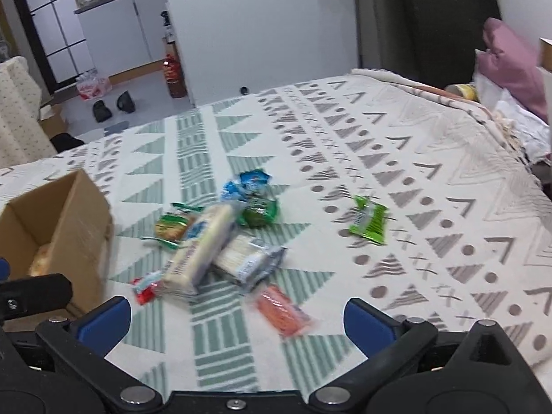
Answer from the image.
The actual length of the small orange-red snack packet is close to 53 mm.
The true width of the small orange-red snack packet is 29 mm.
The depth of the small orange-red snack packet is 303 mm.
